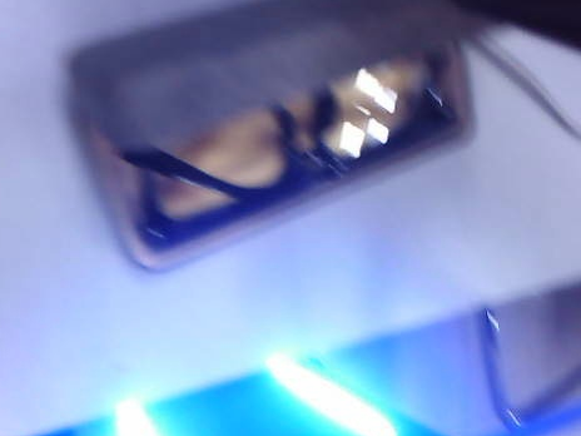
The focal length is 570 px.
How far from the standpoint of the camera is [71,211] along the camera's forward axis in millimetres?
202

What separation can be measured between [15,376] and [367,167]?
16.4cm

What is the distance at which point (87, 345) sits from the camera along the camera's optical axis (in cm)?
21.0

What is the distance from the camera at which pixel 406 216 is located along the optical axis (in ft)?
0.88

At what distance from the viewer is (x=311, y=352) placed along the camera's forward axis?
25.7cm

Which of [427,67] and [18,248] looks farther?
[427,67]

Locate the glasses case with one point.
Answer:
(129, 212)

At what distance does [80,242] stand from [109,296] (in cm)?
2.3

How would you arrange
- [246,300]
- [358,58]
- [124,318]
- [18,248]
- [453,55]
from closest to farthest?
[358,58], [18,248], [124,318], [246,300], [453,55]

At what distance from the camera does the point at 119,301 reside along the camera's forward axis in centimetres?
21.3

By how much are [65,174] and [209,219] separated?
55mm

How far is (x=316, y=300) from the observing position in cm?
25.3

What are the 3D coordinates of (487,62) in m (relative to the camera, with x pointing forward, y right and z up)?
(0.277, 0.093, 0.073)

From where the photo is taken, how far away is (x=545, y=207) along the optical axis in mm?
311

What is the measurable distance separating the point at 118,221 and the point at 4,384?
7.1 cm

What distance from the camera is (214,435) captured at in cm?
24.0

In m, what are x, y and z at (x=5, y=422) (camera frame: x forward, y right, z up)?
(0.200, -0.103, -0.074)

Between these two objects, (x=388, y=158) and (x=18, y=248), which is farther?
(x=388, y=158)
